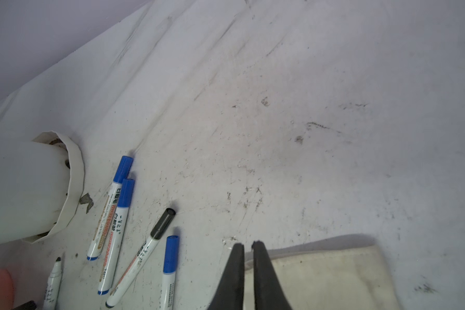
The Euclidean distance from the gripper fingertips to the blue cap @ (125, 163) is 0.222 metres.
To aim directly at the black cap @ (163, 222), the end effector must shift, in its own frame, down.
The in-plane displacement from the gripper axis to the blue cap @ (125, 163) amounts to 0.162 metres to the left and 0.034 metres down.
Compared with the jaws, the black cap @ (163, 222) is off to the left.
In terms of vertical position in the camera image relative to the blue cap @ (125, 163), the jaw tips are further down.
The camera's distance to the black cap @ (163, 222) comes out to 0.205 metres.
